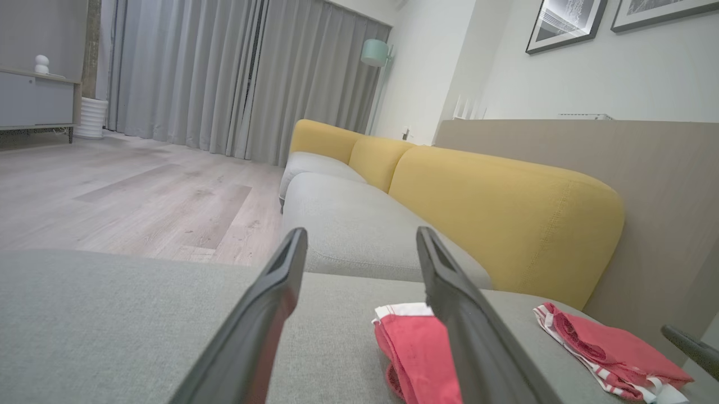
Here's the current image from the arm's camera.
Query: distance camera the yellow backrest at pixel (x=495, y=213)
Roughly is fine. Tell me briefly.
Result: Looks like 3 feet.
Query: Range to the spot at pixel (x=346, y=157)? Roughly is fine. Tell me briefly.
Result: Its depth is about 9 feet.
Query: How distant is the spot at pixel (x=505, y=113) from the spot at pixel (x=137, y=53)? Roughly is fine. Tell me briefly.
Result: Somewhere around 12 feet.
